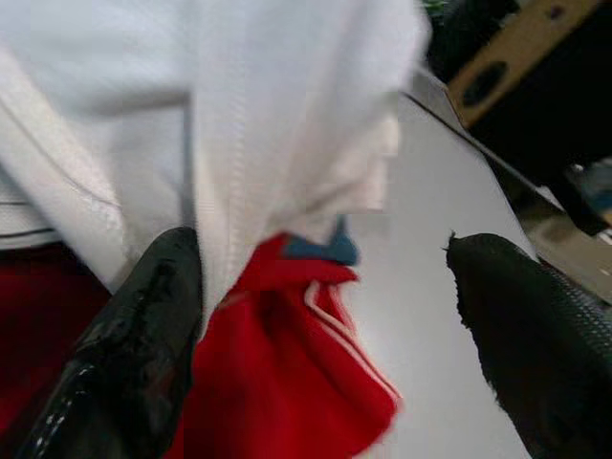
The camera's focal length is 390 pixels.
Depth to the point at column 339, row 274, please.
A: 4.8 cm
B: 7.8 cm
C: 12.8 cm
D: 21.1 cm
D
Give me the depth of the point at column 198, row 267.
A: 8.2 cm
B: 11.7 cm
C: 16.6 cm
A
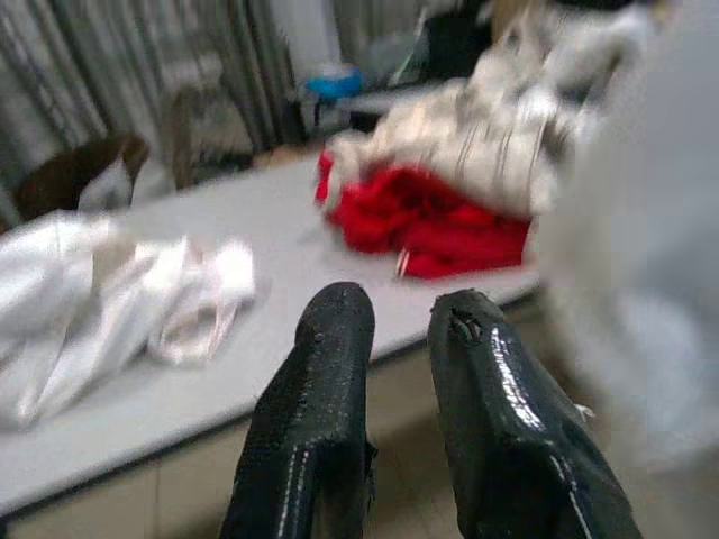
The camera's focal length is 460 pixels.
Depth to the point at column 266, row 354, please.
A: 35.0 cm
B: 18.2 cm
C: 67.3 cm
A
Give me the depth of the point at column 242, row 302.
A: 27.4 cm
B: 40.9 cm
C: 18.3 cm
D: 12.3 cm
B
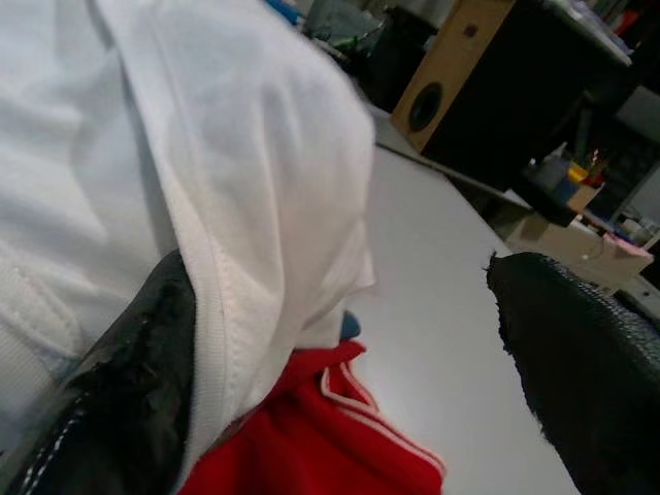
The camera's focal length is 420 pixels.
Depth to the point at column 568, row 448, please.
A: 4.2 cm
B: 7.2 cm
B
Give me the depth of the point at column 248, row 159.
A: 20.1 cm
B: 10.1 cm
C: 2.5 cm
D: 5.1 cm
B
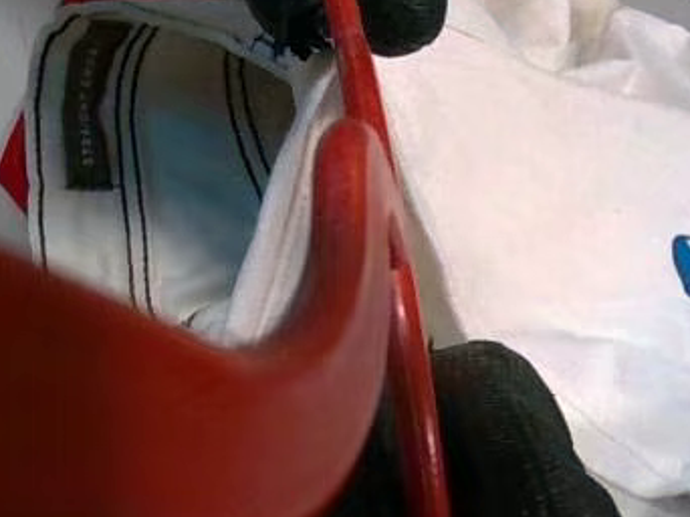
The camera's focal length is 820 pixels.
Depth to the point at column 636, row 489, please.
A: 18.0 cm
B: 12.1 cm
A
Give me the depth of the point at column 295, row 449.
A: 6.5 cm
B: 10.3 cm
A
